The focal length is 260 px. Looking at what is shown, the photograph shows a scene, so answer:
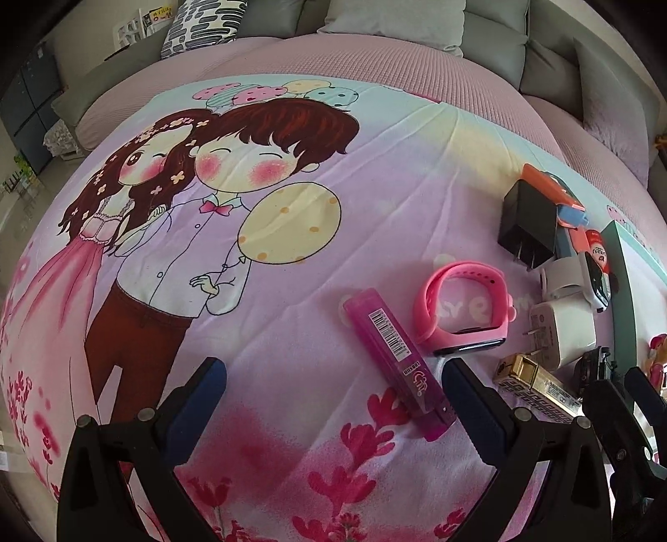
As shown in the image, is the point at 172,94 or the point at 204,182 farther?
the point at 172,94

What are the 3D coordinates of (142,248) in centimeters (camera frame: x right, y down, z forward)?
(-13.4, -2.8, 14.4)

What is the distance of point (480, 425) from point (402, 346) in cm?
5.1

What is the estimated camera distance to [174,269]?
0.449 feet

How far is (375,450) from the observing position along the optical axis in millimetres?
98

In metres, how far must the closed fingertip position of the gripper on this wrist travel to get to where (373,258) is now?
0.057

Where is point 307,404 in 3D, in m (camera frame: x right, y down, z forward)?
(-0.012, 0.054, 0.108)

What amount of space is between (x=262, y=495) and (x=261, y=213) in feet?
0.526

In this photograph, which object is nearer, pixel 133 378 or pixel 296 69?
pixel 133 378

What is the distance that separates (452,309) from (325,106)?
22.0 cm

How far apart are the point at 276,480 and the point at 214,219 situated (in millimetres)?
157

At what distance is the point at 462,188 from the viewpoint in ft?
0.544

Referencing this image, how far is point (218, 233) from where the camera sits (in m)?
0.149

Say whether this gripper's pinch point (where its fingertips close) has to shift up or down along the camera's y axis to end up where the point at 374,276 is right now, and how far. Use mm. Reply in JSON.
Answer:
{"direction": "up", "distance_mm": 40}

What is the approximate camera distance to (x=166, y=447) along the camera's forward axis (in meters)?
0.054

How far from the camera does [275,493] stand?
88 millimetres

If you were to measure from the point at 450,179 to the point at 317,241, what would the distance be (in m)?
0.116

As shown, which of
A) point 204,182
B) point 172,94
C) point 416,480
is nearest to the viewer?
point 416,480

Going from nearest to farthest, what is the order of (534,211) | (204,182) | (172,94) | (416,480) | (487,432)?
1. (487,432)
2. (416,480)
3. (534,211)
4. (204,182)
5. (172,94)

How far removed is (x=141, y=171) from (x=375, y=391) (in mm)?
265

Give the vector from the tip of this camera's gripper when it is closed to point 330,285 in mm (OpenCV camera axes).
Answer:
(-1, -35, 4)

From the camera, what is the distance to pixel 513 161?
19.0cm

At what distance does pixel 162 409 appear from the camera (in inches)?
2.61

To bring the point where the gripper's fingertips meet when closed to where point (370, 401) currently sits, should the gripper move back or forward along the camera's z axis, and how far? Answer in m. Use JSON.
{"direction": "back", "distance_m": 0.022}

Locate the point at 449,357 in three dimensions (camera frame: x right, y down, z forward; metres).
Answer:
(0.060, 0.036, 0.118)

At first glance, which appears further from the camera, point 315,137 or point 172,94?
point 172,94

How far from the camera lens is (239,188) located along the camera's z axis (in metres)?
0.165
